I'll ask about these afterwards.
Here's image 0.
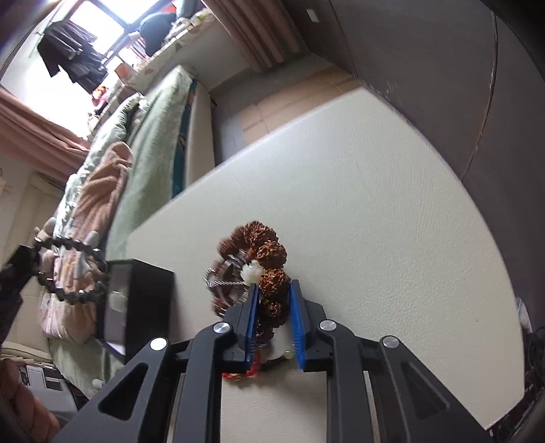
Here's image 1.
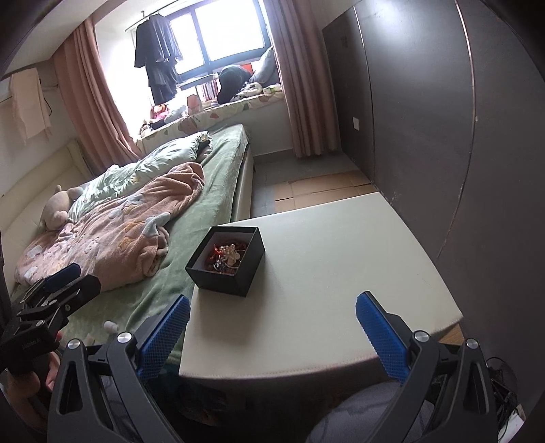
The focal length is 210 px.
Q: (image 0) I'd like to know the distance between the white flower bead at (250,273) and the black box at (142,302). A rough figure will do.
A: 137 mm
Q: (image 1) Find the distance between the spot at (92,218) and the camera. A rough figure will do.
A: 732 mm
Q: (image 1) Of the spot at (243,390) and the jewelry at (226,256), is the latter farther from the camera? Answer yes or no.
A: yes
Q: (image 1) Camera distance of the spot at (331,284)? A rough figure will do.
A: 326 mm
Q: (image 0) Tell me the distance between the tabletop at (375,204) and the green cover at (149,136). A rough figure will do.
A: 667 mm
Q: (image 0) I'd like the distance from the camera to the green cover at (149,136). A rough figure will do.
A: 529 mm
